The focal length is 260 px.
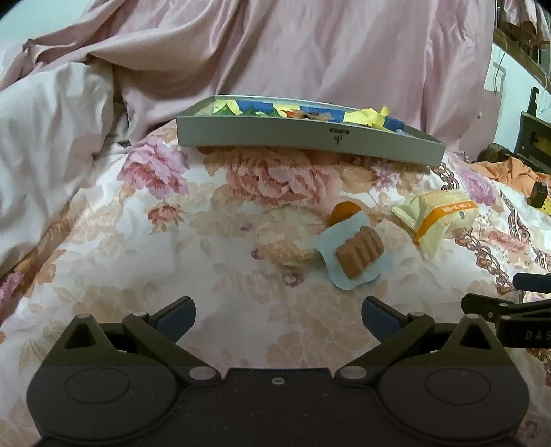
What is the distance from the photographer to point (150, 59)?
293 millimetres

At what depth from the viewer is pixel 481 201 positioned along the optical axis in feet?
1.08

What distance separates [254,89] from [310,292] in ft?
1.69

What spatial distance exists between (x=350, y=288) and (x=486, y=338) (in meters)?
0.15

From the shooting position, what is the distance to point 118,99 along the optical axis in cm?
33.0

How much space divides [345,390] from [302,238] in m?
0.18

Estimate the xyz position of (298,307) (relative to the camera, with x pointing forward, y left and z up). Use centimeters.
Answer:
(19.7, -1.6, -5.6)

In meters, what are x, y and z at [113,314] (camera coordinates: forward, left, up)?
(0.157, 0.122, -0.057)

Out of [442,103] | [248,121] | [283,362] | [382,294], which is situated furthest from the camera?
[442,103]

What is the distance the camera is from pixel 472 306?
6.27 inches

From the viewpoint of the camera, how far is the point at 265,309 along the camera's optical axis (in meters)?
0.19

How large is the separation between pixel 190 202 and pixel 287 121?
146mm

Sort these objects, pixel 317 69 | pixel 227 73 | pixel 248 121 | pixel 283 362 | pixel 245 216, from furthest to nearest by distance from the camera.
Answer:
pixel 317 69
pixel 227 73
pixel 245 216
pixel 248 121
pixel 283 362

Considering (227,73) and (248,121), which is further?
(227,73)

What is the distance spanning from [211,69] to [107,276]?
449 millimetres

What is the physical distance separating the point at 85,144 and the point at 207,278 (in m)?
0.26

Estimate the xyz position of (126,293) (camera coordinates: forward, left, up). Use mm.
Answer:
(175, 120, -45)

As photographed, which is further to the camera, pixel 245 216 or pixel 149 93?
pixel 149 93

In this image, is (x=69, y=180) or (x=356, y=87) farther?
(x=356, y=87)

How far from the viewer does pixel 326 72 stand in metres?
0.51

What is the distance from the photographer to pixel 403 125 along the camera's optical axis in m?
0.39

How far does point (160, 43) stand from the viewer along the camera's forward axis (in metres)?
0.28

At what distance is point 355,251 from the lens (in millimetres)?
224
